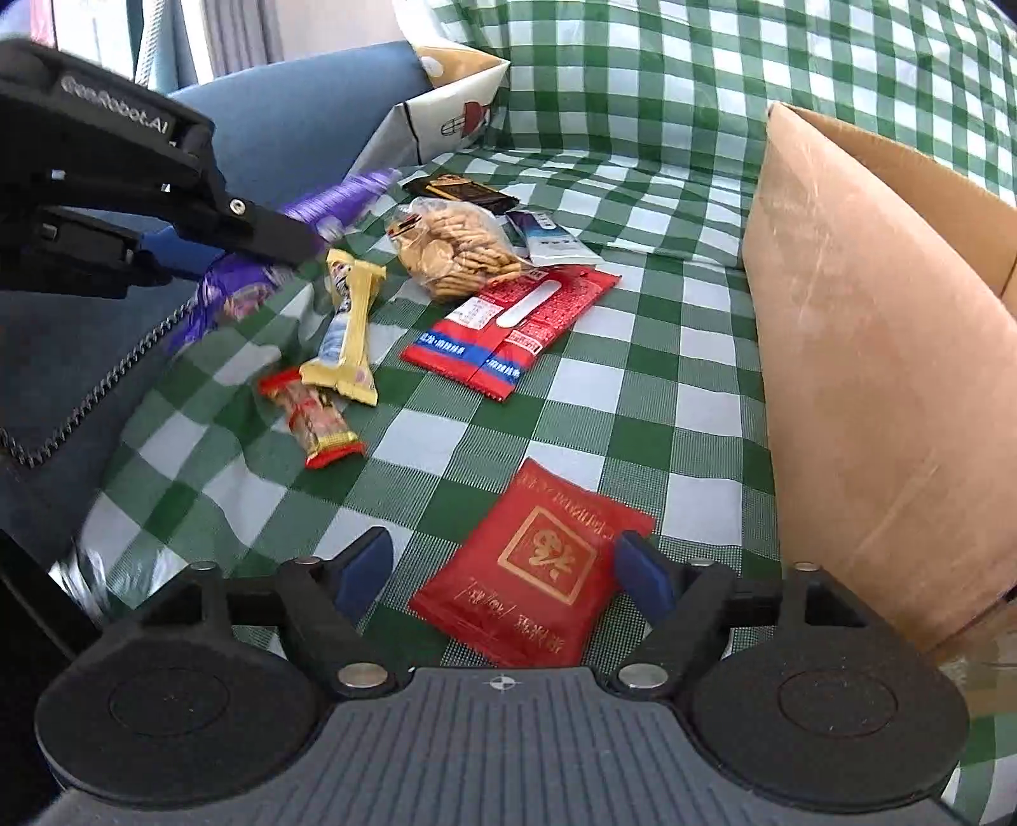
Query: How long would a straight line from the green checked cloth @ (x=630, y=119) to the cardboard box @ (x=881, y=259) be?
Result: 17.7 in
Query: Find the true width of the red packet @ (x=527, y=586).
Result: 1.8 in
Query: What's farther from the viewpoint: the green checked cloth or the pale snack @ (x=453, y=248)?
Result: the green checked cloth
Query: If I drew a straight line from the pale snack @ (x=453, y=248) to the red packet @ (x=527, y=586), how long would it be?
Result: 7.9 in
